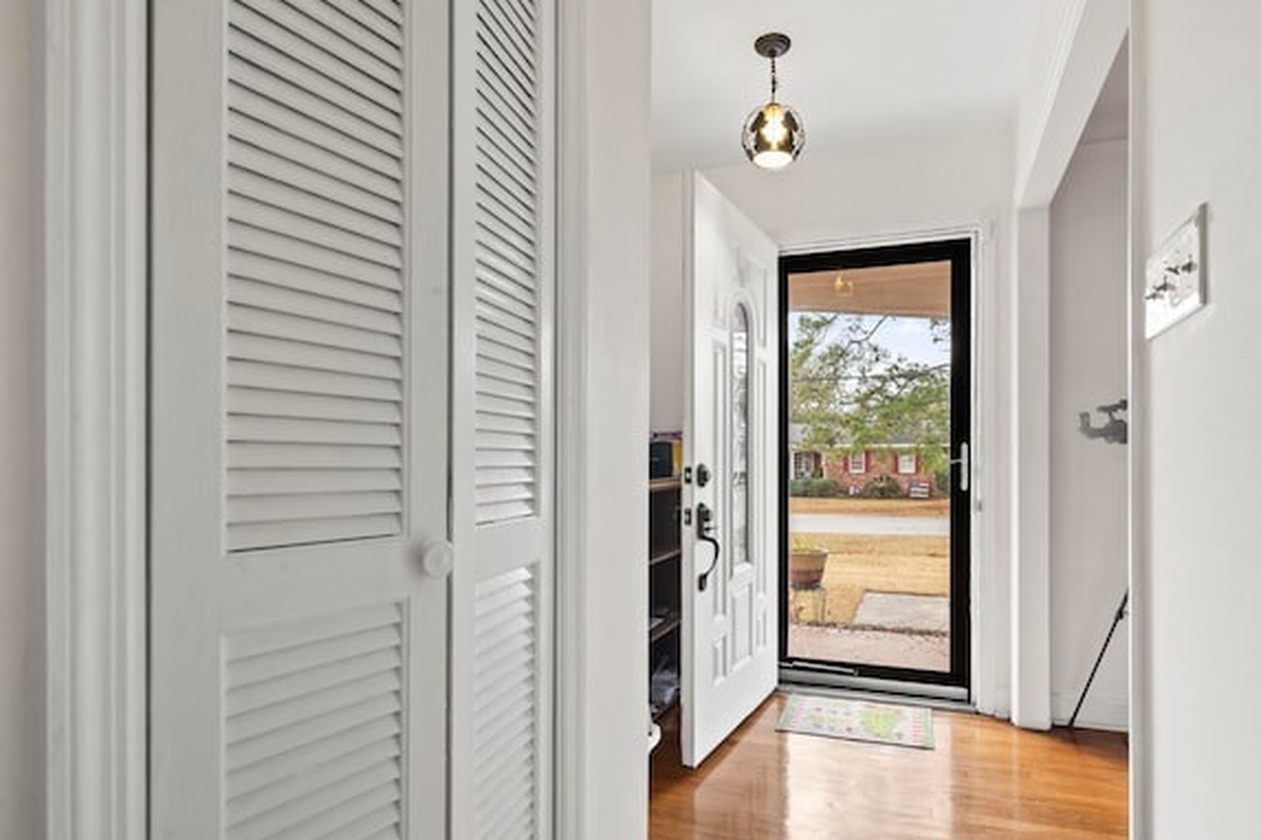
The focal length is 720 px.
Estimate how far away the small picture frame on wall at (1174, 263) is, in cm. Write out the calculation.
Endpoints: (1204, 204), (1147, 339)
Real size ≈ 21.1 cm
Apparent size = √((1204 − 1147)² + (339 − 204)²) = 147 px
Depth = focal length × real size ÷ apparent size = 720 × 21.1 ÷ 147 = 103.3 cm
